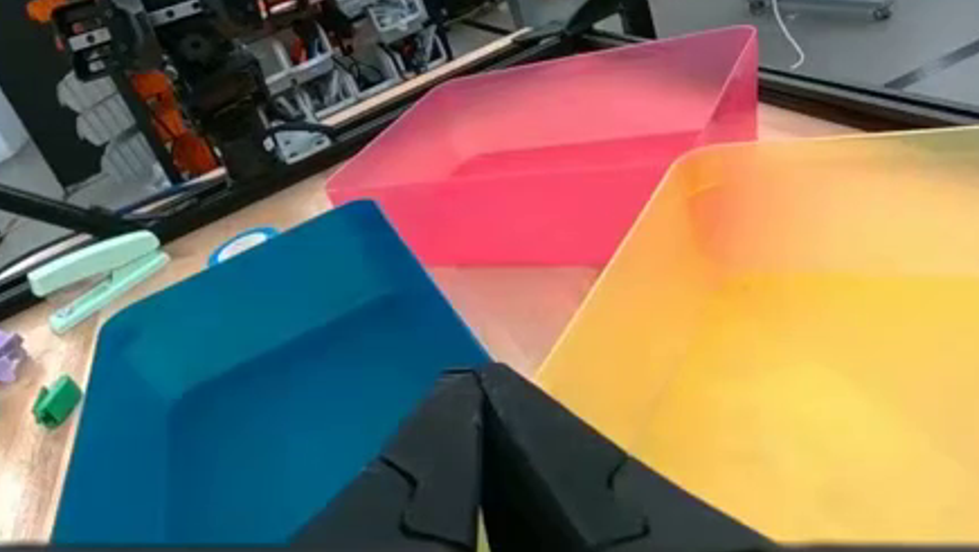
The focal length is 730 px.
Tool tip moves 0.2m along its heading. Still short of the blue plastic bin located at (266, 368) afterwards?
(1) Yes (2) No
(1) Yes
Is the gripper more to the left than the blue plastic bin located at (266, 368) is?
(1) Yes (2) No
(2) No
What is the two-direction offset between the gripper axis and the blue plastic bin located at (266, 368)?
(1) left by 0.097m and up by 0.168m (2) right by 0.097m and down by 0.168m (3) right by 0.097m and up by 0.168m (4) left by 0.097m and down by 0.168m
(4) left by 0.097m and down by 0.168m
